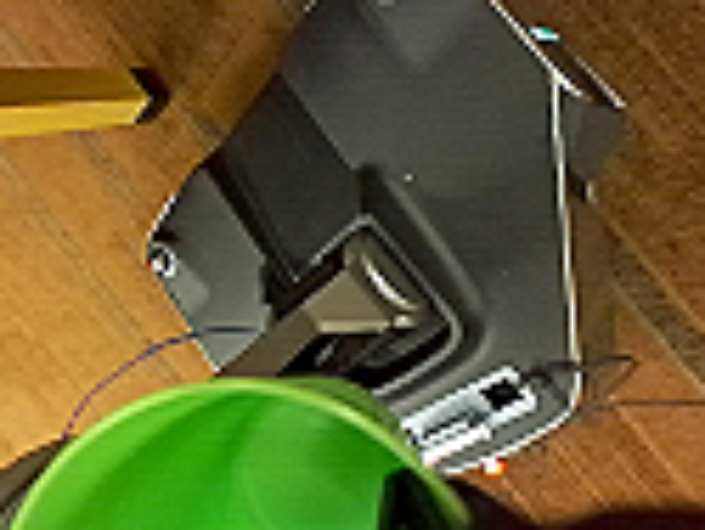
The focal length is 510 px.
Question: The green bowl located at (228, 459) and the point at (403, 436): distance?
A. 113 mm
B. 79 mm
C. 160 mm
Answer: B

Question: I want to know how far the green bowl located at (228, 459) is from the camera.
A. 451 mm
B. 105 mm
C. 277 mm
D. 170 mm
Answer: D

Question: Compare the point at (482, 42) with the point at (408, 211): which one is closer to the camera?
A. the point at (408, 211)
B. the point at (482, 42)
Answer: B

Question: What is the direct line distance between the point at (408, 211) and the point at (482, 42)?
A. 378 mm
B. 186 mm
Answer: B

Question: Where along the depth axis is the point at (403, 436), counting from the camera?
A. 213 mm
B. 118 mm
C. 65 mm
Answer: B

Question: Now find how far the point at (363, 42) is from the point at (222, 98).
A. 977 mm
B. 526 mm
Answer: B

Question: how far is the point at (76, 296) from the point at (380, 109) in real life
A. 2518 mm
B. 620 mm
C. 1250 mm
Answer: C

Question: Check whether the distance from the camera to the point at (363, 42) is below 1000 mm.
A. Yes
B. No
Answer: A

